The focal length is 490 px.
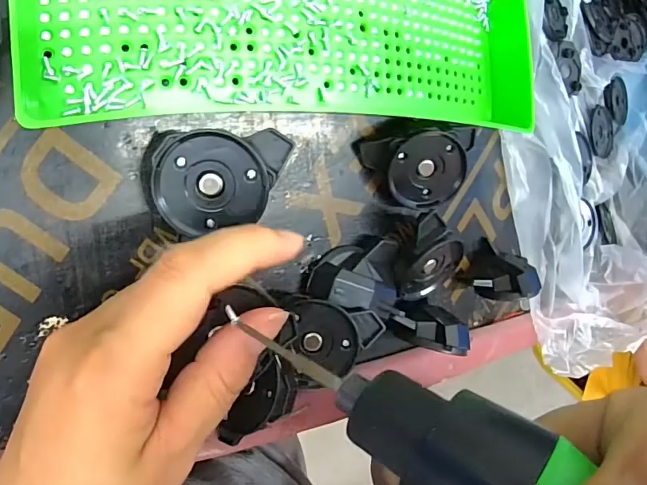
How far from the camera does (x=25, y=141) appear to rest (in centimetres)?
15.5

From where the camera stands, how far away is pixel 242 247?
14.5cm

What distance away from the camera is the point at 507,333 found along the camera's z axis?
328 millimetres

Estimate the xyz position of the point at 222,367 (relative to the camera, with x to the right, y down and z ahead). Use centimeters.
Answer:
(-3.1, 3.9, 14.7)

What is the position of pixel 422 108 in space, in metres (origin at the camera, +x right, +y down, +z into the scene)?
(0.053, -0.068, 0.242)

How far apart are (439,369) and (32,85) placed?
264 millimetres

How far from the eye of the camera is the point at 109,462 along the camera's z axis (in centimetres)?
12.2

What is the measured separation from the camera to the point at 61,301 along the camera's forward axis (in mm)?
174

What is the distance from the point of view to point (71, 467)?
11.8cm

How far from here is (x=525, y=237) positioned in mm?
316

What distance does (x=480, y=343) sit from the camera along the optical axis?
0.320 metres

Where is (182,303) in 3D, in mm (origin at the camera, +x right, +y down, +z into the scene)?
(-39, 17, 131)

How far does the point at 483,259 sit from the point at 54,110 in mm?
246

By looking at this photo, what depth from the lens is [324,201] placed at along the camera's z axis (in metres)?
0.232
